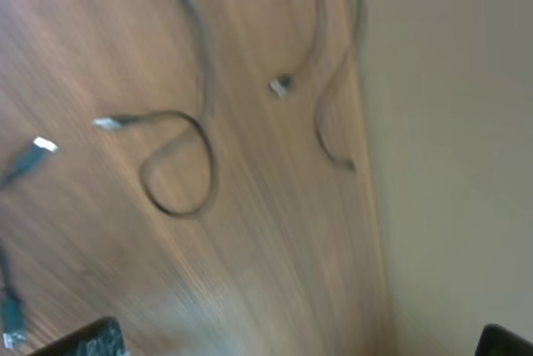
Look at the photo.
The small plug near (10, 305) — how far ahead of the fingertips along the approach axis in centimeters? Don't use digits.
Sixteen centimetres
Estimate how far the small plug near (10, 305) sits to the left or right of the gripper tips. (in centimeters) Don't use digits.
Twenty-four centimetres to the left
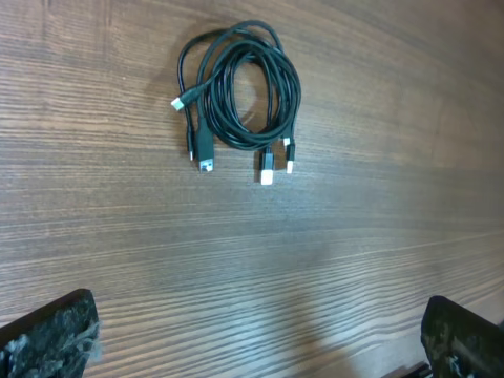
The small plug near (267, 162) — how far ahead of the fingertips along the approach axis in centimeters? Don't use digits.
Twenty-three centimetres
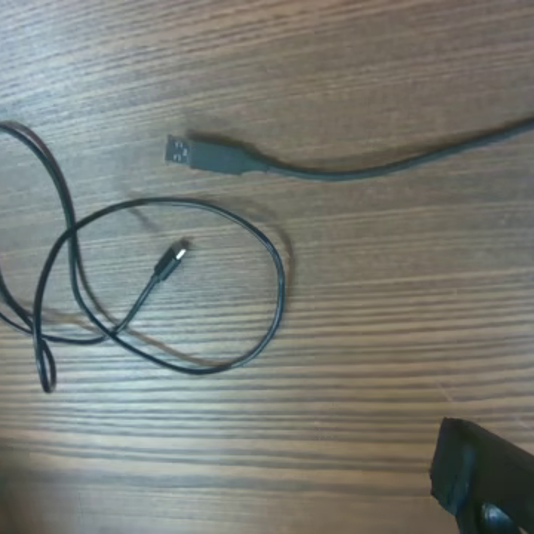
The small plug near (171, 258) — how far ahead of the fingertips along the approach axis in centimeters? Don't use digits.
Sixteen centimetres
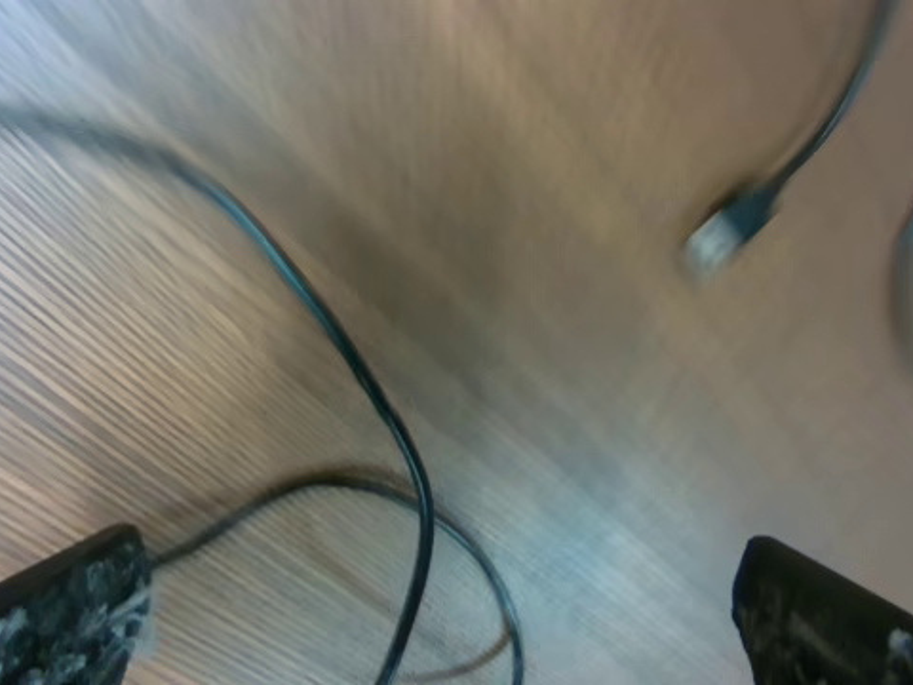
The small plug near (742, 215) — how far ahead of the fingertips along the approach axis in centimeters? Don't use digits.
Twelve centimetres
